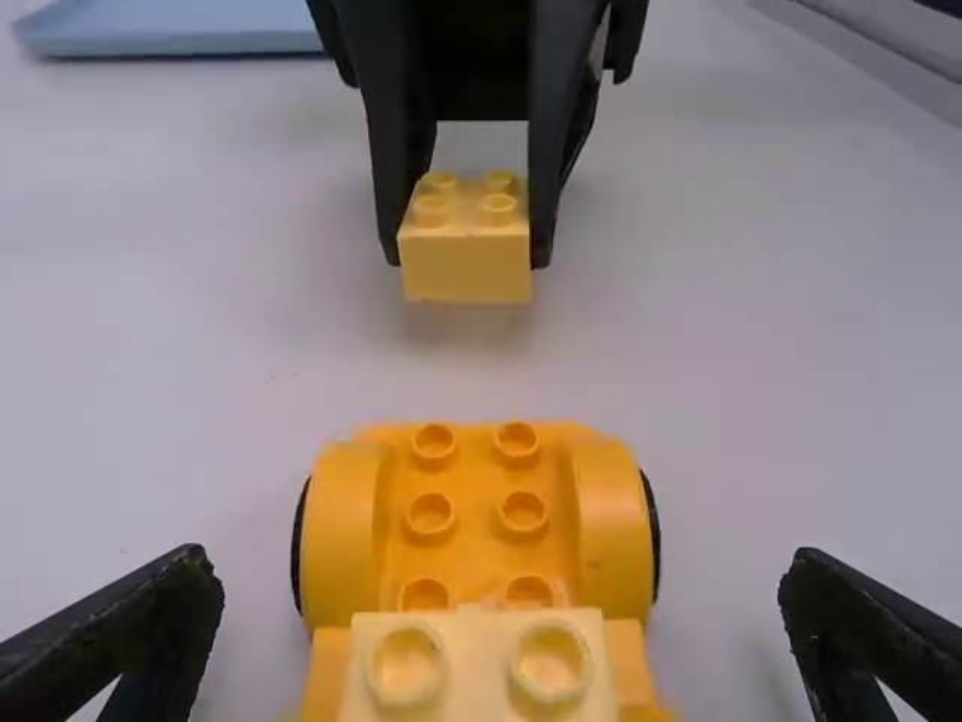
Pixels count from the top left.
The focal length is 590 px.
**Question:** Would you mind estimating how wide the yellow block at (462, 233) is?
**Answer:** 3.1 cm.

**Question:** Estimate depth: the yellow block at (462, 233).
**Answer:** 13.9 cm.

